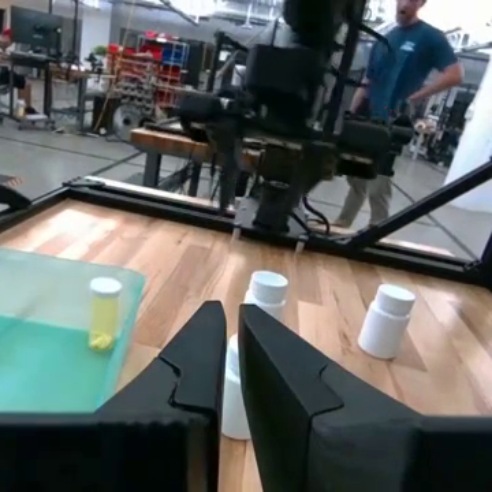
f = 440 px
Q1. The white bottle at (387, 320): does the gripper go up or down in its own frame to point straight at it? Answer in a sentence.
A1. In the gripper's frame, the vertical direction toward the white bottle at (387, 320) is down.

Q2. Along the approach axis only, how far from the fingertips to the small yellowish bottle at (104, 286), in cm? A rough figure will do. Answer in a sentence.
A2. Depth-wise, along the approach, the small yellowish bottle at (104, 286) lies in front of the fingers by 25 cm.

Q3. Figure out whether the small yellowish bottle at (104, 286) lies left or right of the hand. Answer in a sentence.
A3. Relative to the gripper, the small yellowish bottle at (104, 286) is on the left.

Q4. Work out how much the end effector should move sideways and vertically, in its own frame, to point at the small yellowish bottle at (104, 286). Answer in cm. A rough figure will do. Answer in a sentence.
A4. The alignment correction needed for the small yellowish bottle at (104, 286) in the gripper's own frame is 9 cm to the left and 10 cm down.

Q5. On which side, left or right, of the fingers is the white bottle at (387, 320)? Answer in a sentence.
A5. To center on the white bottle at (387, 320), the arm must translate right.

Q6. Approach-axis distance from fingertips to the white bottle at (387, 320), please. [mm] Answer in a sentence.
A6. The approach depth from the fingertips to the white bottle at (387, 320) is about 306 mm.

